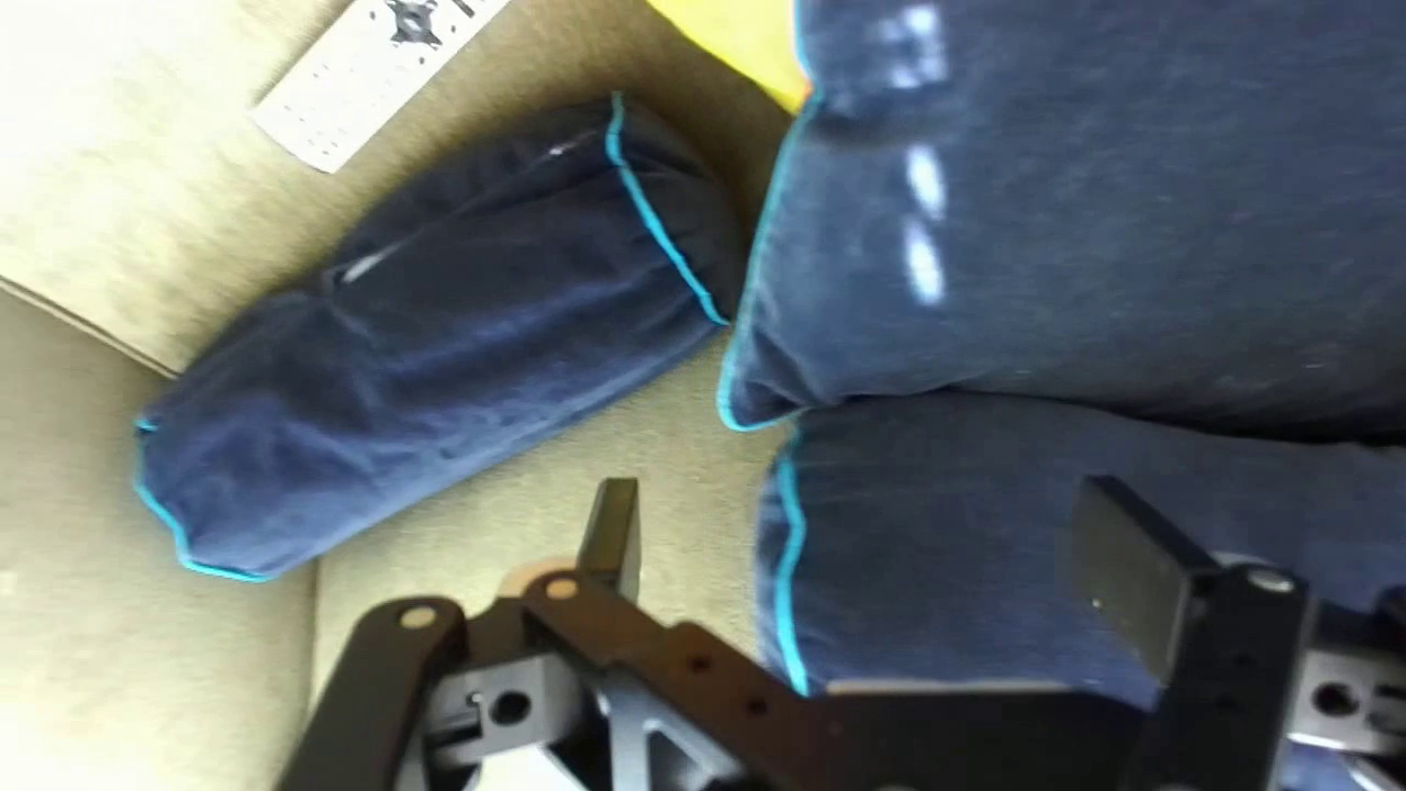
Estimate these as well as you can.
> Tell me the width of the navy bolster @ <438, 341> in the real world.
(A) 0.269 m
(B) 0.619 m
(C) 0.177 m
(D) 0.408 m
C
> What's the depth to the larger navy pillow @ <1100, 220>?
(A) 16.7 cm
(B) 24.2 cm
B
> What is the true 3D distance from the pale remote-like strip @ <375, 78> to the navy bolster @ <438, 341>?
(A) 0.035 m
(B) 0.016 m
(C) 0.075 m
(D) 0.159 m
D
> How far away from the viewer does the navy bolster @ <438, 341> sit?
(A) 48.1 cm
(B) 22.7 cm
A
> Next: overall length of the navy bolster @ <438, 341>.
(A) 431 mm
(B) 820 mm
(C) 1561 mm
A
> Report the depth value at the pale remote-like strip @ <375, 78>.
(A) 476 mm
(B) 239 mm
A
